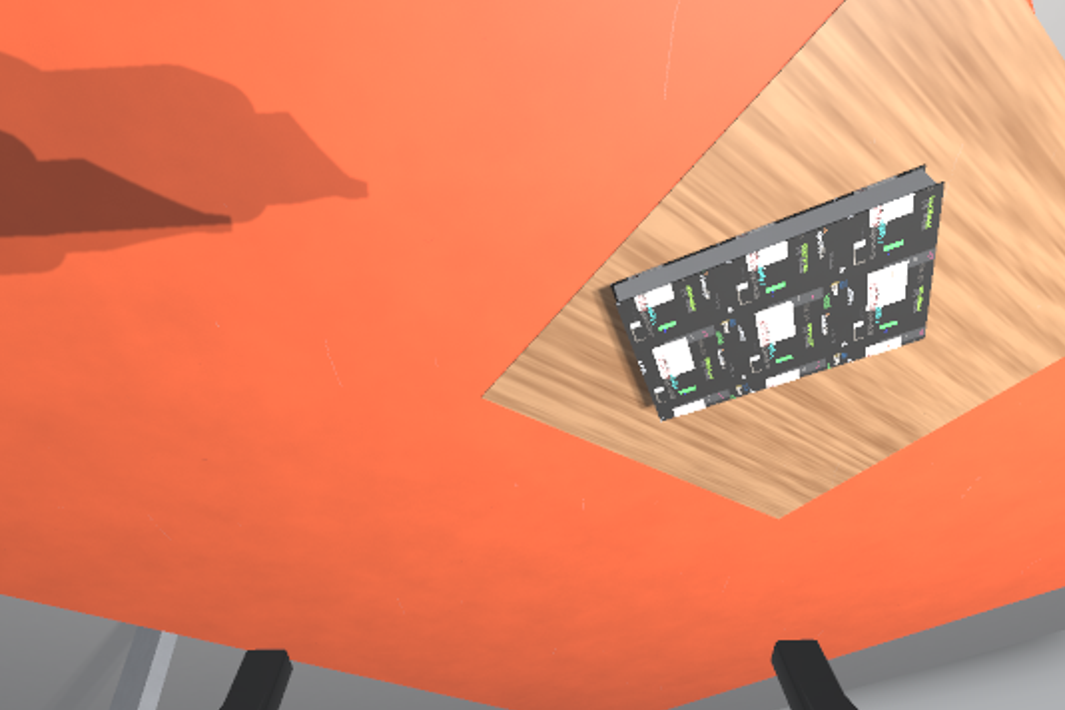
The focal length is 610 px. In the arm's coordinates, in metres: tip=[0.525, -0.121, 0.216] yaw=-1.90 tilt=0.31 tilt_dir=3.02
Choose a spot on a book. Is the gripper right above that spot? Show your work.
Book: pixel (786, 296)
Spot straight below the gripper: (482, 132)
Offset right in the picture ~ 0.170 m
Offset up in the picture ~ -0.097 m
Picture right, in the arm's axes = (cos(yaw), sin(yaw)) = (cos(-1.90), sin(-1.90)) = (-0.323, -0.946)
Picture up, in the arm's axes = (-sin(yaw), cos(yaw)) = (0.946, -0.323)
Move = offset right * picture right + offset up * picture up = 0.170 * (-0.323, -0.946) + (-0.097) * (0.946, -0.323) = (-0.147, -0.129) m
Target = tip + move = (0.525, -0.121) + (-0.147, -0.129) = (0.378, -0.250) m
Length of the move = sqrt((-0.147)**2 + (-0.129)**2) = 0.196 m
Lined up (within 0.02 m)? 0.196 >= 0.02, so no
